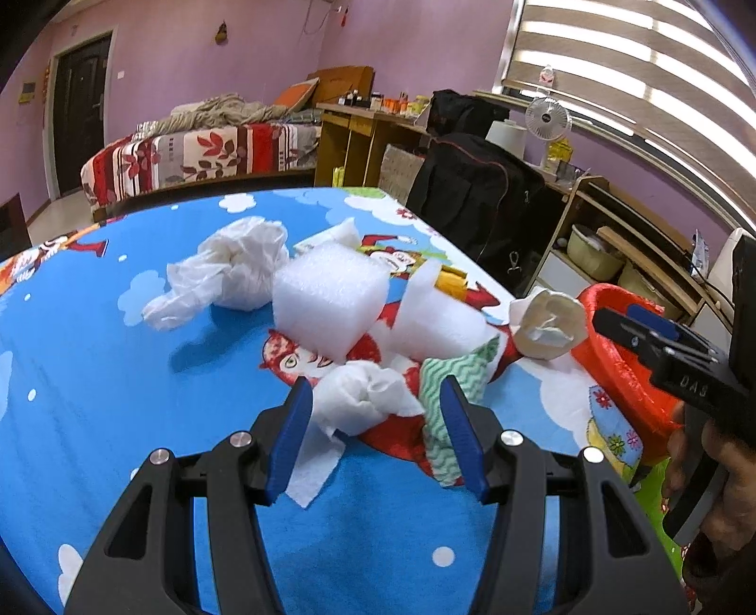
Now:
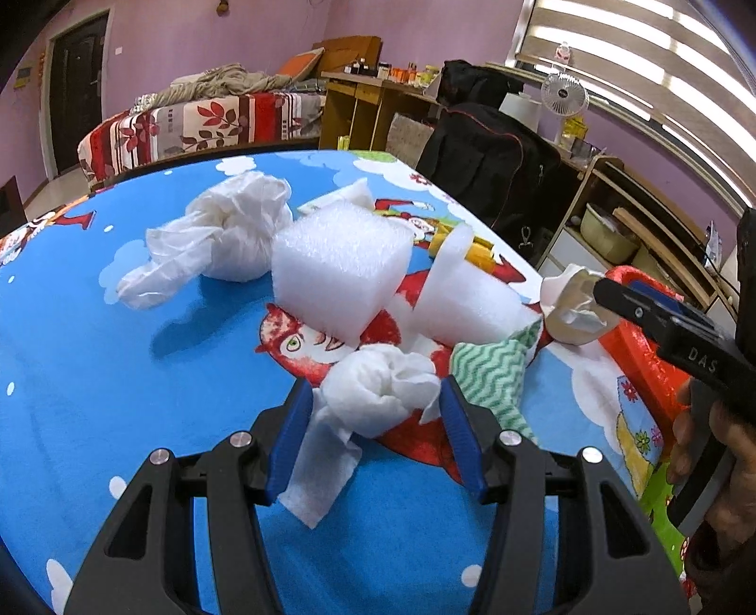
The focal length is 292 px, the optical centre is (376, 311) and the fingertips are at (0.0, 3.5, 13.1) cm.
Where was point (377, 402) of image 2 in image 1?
[356, 405]
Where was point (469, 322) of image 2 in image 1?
[437, 342]
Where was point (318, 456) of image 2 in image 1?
[309, 449]
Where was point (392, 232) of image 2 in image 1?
[370, 269]
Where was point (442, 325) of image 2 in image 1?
[414, 345]
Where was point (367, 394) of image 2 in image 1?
[348, 397]
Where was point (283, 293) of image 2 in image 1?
[282, 320]
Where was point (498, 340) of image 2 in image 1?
[460, 355]
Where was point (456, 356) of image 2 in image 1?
[424, 369]
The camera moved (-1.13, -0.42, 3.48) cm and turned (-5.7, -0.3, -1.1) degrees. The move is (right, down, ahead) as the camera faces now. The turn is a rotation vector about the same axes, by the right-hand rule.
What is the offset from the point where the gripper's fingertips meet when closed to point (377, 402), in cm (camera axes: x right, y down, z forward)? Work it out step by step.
In image 1: (356, 405)
Lens distortion: small
With the camera's turn undone = (356, 405) rotated by (5.7, 0.3, 1.1) degrees = (357, 373)
Disparity in y = 373 - 402 = -29 px
Pixels from centre = 373 - 311 = 62 px
Depth = (focal length × move down - pixels from centre × move ahead) / disparity = (292 × (-0.42) - 62 × 3.48) / (-29) = (-122.64 - 215.76) / (-29) = -338.4 / (-29) = 11.7 cm
Right of the camera ≈ 0.1 cm
Down from the camera ≈ 3.8 cm
Offset = (right, down, depth) - fingertips = (0.1, 3.8, 11.7) - (0.0, 3.5, 13.1) = (0.1, 0.3, -1.4) cm
Would closing now pinch that exact spot? yes
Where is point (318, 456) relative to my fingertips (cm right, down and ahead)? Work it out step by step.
In image 1: (309, 449)
Lens distortion: noticeable, but triangulation still works here
With the camera's turn undone = (309, 449) rotated by (5.7, 0.3, 1.1) degrees = (311, 414)
Disparity in y = 414 - 456 = -42 px
Pixels from centre = 414 - 311 = 103 px
Depth = (focal length × move down - pixels from centre × move ahead) / disparity = (292 × (-0.42) - 103 × 3.48) / (-42) = (-122.64 - 358.44) / (-42) = -481.08 / (-42) = 11.5 cm
Right of the camera ≈ -2.6 cm
Down from the camera ≈ 6.3 cm
Offset = (right, down, depth) - fingertips = (-2.6, 6.3, 11.5) - (0.0, 3.5, 13.1) = (-2.6, 2.8, -1.6) cm
Would closing now pinch that exact spot? no
